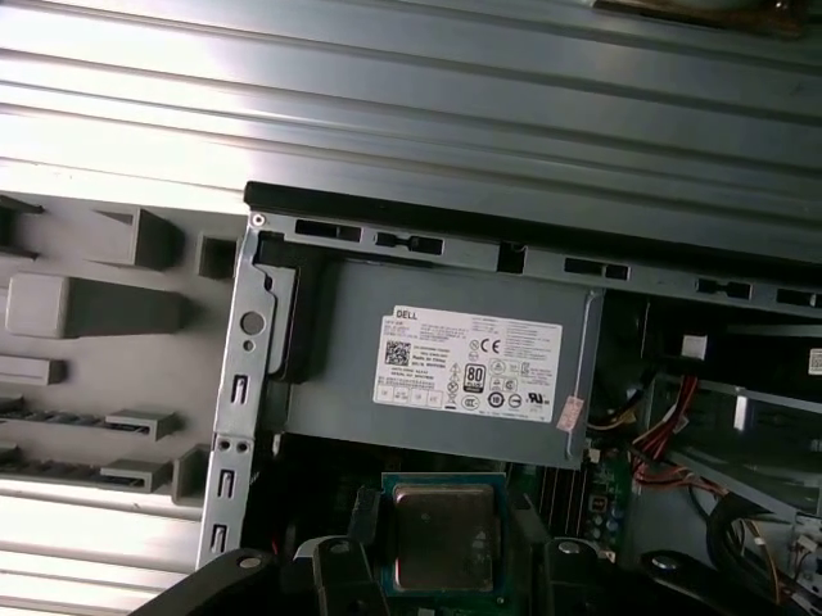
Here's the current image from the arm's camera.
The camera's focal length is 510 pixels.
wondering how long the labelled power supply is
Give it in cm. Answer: 11.9
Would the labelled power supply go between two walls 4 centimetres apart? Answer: No
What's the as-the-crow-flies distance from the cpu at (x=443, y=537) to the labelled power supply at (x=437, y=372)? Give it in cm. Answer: 8.0
